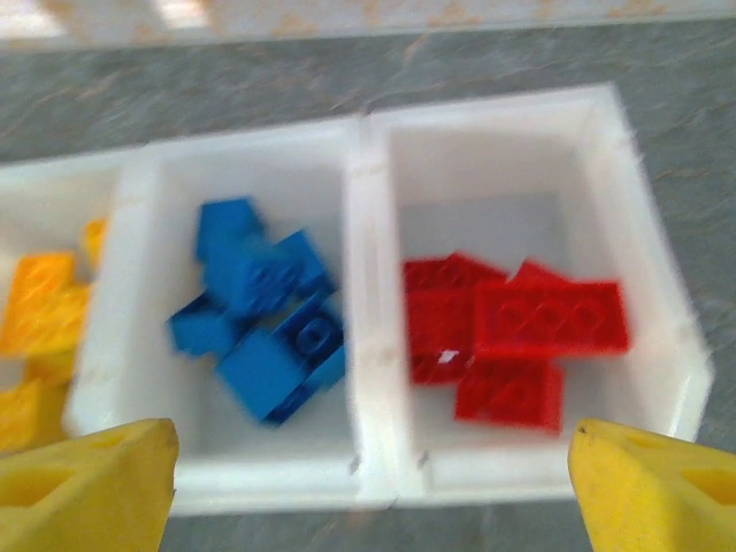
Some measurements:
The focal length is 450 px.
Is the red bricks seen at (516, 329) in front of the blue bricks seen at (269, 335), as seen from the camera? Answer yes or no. yes
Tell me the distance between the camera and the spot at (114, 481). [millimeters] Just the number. 72
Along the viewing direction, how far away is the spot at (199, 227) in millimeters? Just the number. 267
